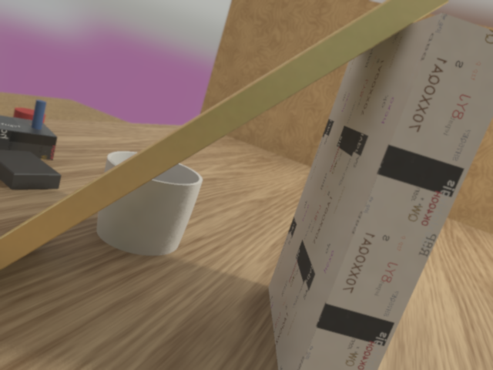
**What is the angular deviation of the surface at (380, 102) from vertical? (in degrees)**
About 0°.

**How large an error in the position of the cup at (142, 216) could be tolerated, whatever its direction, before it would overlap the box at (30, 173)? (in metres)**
About 0.06m.

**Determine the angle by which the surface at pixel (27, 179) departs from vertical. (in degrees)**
About 0°.

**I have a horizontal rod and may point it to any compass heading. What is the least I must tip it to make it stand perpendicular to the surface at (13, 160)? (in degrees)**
About 90°.

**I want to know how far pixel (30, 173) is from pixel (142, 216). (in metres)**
About 0.11m.

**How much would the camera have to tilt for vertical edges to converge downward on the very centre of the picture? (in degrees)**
About 77°.

